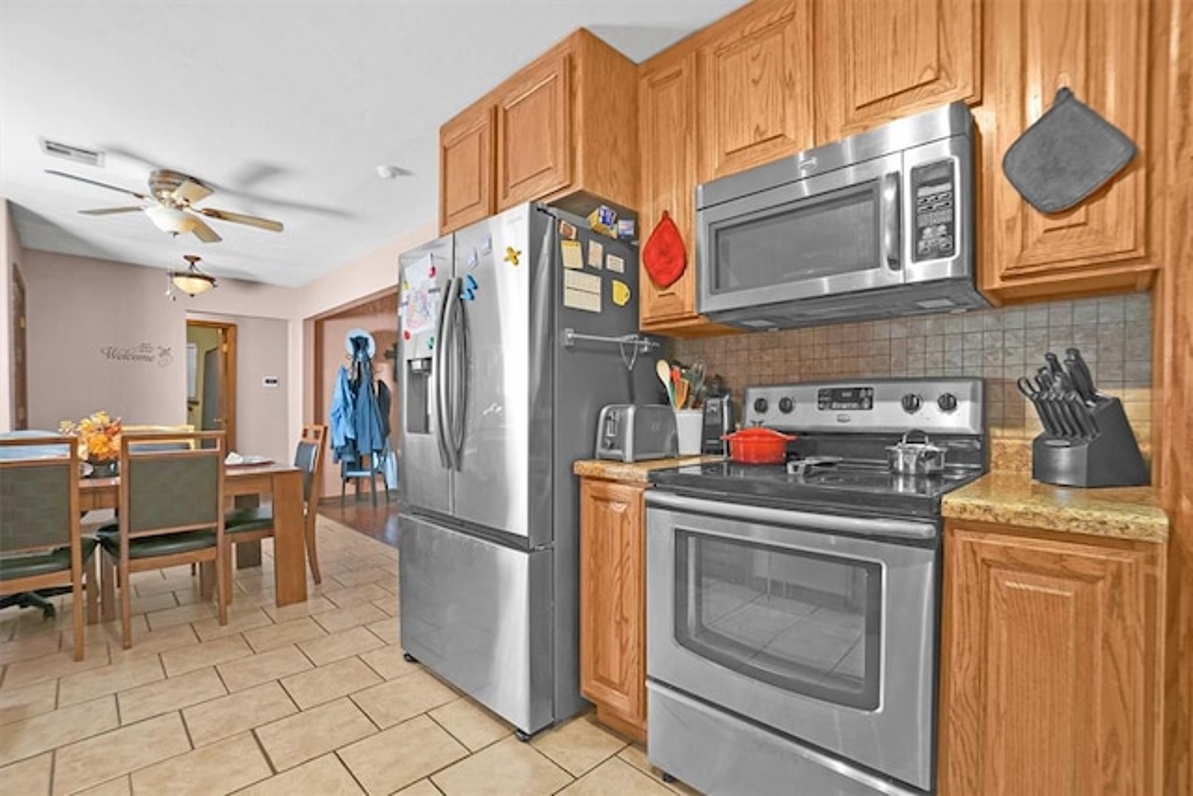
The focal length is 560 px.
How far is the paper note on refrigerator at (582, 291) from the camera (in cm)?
200.0
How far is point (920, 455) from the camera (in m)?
1.53
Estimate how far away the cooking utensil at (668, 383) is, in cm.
216.0
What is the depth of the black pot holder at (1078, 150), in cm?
126.7
